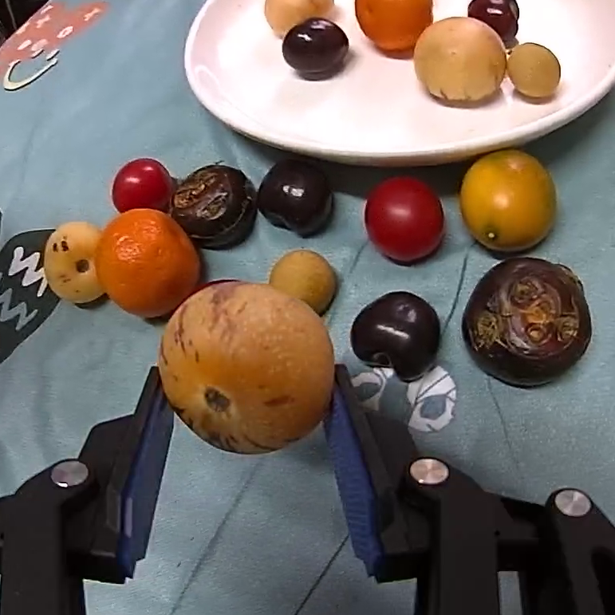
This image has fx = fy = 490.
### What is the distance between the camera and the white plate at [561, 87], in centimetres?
18.9 centimetres.

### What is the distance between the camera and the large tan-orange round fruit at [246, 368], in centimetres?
9.9 centimetres.

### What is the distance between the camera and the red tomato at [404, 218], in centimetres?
17.4 centimetres.

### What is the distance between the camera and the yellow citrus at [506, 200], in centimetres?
15.4 centimetres.

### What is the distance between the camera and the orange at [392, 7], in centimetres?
21.7 centimetres.

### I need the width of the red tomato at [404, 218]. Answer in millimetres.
30 millimetres.

